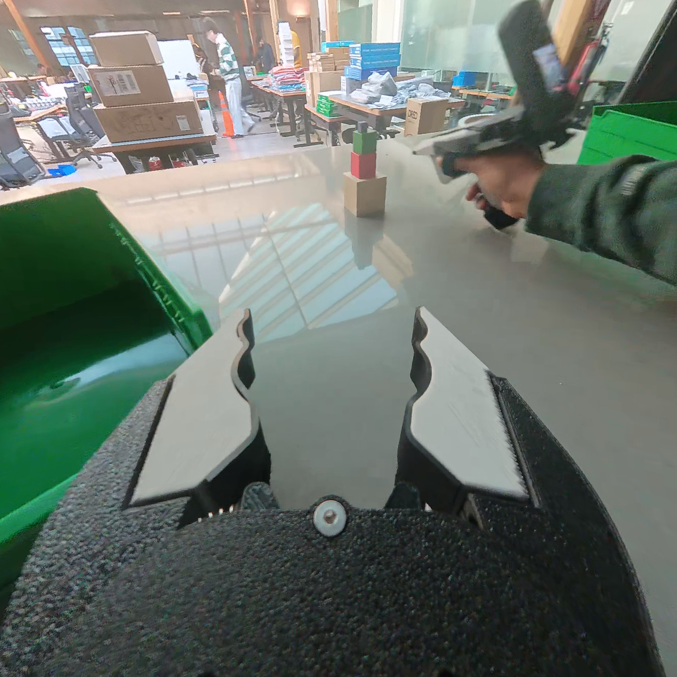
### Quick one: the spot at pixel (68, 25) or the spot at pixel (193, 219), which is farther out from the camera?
the spot at pixel (68, 25)

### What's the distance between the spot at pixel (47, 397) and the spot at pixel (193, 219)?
34.3 cm

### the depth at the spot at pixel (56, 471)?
18.8 cm

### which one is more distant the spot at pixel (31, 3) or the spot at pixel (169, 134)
the spot at pixel (31, 3)

